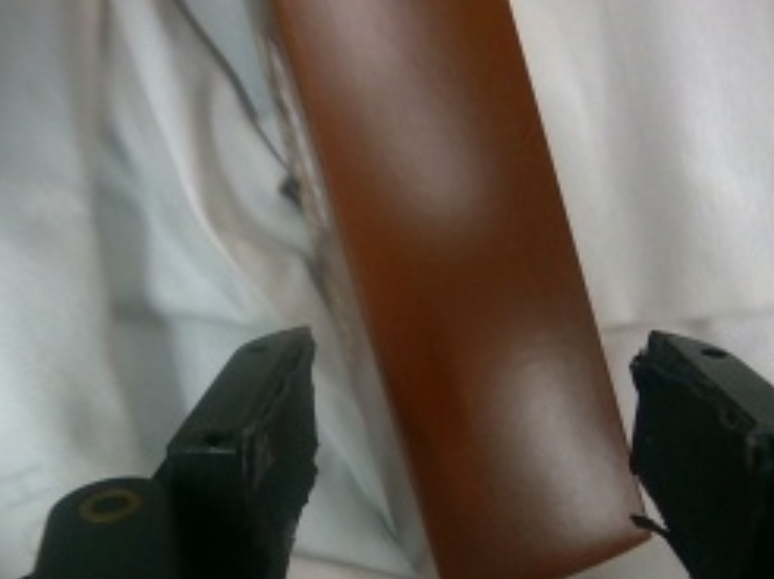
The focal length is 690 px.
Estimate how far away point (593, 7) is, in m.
0.19
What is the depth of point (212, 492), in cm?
7.3
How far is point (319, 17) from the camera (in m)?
0.13
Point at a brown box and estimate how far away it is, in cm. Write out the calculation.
Location: (451, 212)
Opposite edges: (361, 297), (570, 238)
Size in pixels = sqrt((570 - 361)^2 + (297 - 238)^2) = 217 px
Physical size ≈ 4.6 cm
Depth = focal length * physical size / size in pixels = 690 * 4.6 / 217 = 14.6 cm
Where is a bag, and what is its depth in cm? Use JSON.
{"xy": [762, 165], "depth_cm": 17.2}
